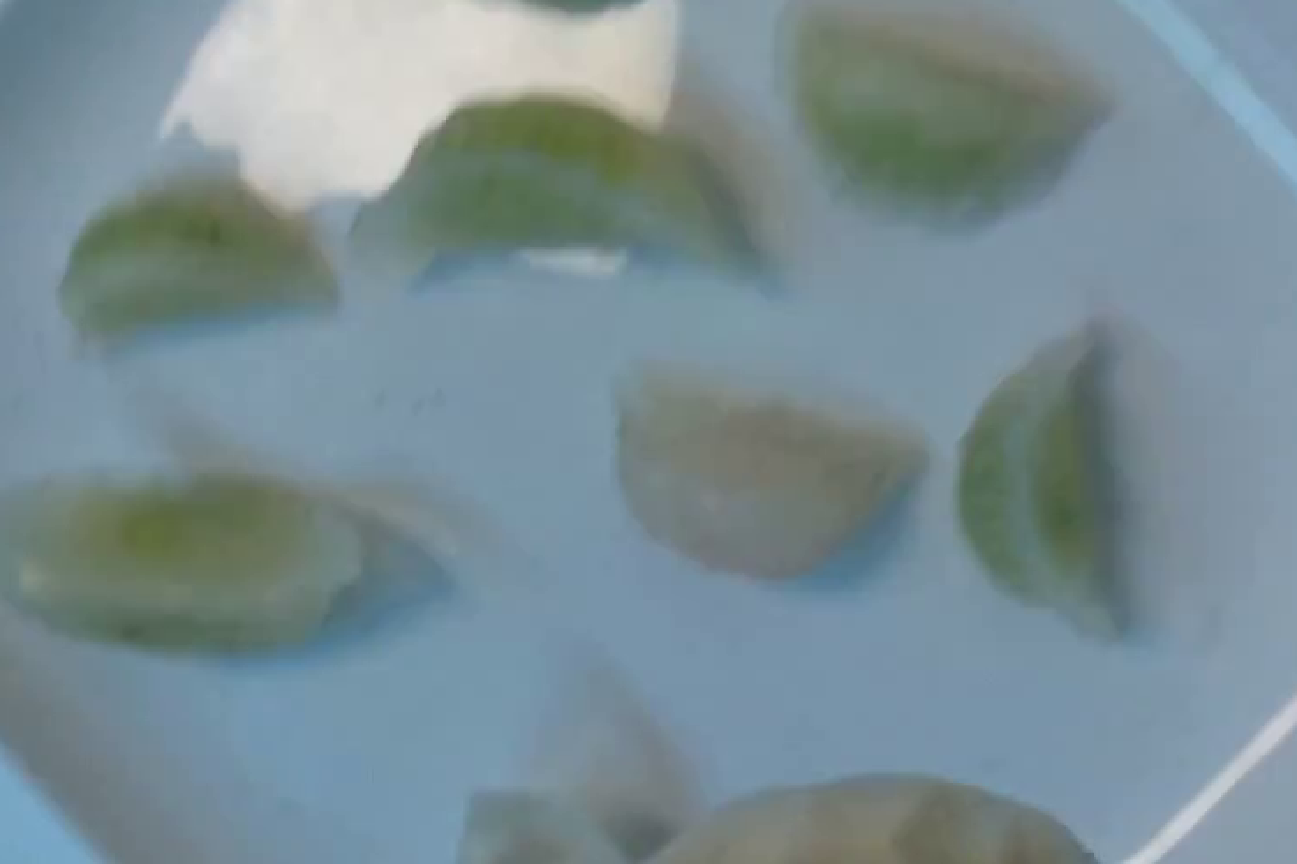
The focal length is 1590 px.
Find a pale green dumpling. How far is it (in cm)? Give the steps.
Pixel: (192, 253)
Opposite edges: (66, 274), (312, 233)
Size in the image = √((312 - 66)² + (274 - 233)²) = 249 px
Real size ≈ 4.3 cm
Distance = focal length × real size / size in the image = 1590 × 4.3 / 249 = 27.5 cm
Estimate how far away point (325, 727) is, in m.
0.266
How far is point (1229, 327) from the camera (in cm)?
22.9
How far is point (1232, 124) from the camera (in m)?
0.228
